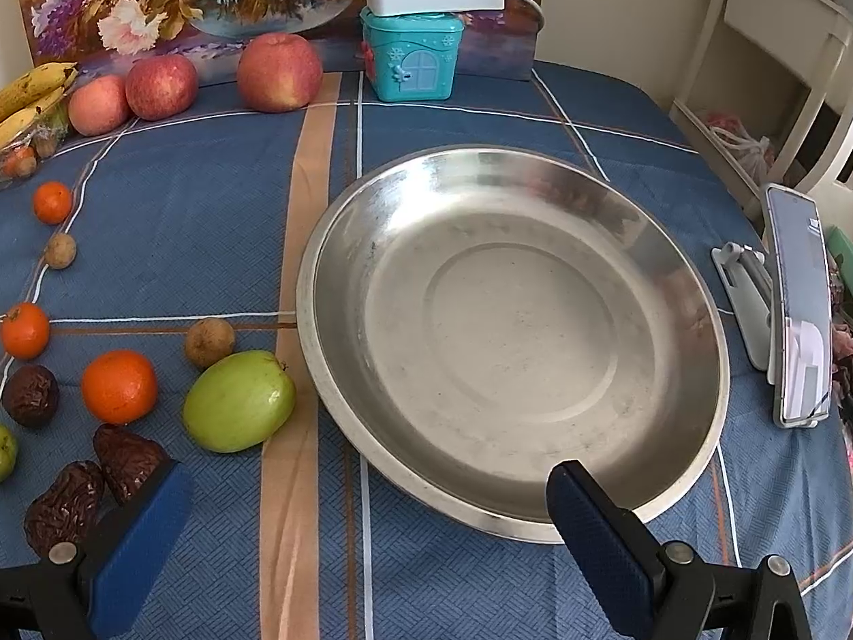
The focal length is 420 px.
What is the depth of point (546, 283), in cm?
22.8
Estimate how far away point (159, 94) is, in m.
0.306
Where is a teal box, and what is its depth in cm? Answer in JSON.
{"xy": [409, 52], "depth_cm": 28.7}
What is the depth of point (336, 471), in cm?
17.6
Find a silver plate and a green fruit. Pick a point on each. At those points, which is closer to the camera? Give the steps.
Silver plate: pixel (496, 320), depth ≈ 21.5 cm
Green fruit: pixel (242, 397), depth ≈ 16.4 cm
Depths: 16.4 < 21.5
Answer: green fruit
